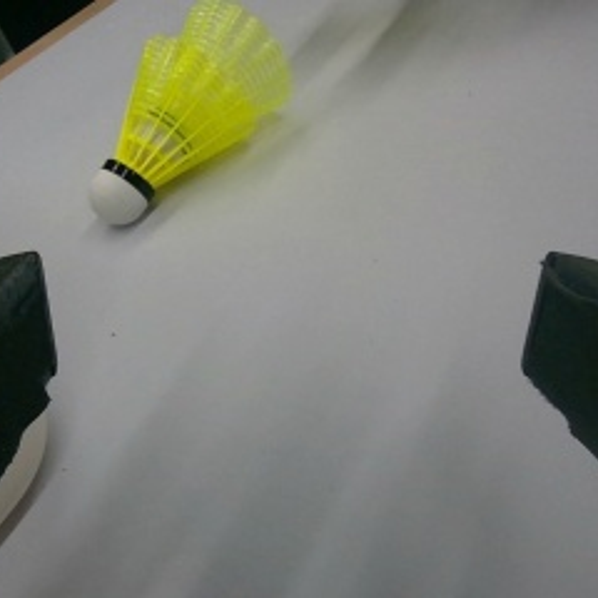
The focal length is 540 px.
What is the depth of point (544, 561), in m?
0.12
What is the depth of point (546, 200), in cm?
19.9
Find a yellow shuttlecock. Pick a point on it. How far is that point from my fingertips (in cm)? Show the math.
Where the fingertips would meet: at (299, 309), depth ≈ 11.2 cm
Yellow shuttlecock: at (213, 80), depth ≈ 24.6 cm
Ahead = object depth - fingertip depth = 24.6 - 11.2 = 13.4 cm
Right of the fingertips ≈ -2.8 cm
Down from the fingertips ≈ -10.2 cm
Distance = sqrt(ahead^2 + right^2 + down^2) = sqrt(13.4^2 + (-2.8)^2 + (-10.2)^2) = 17.1 cm
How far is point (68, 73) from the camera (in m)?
0.42
